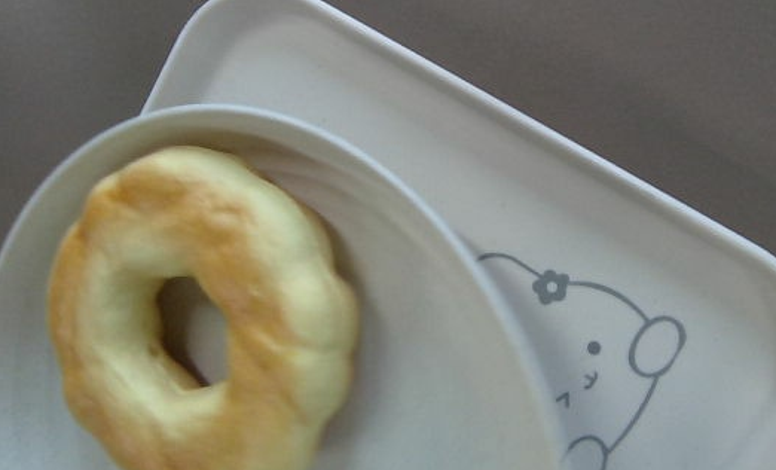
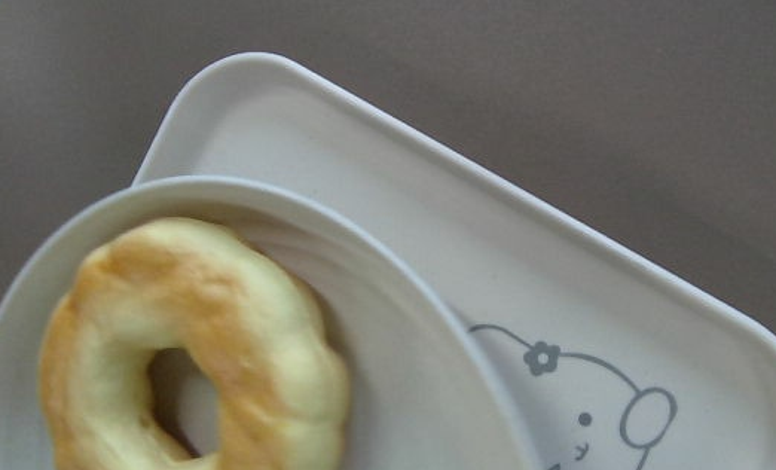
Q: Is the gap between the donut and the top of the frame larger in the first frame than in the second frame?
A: no
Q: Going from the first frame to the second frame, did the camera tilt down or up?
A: up
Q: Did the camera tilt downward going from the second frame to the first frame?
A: yes
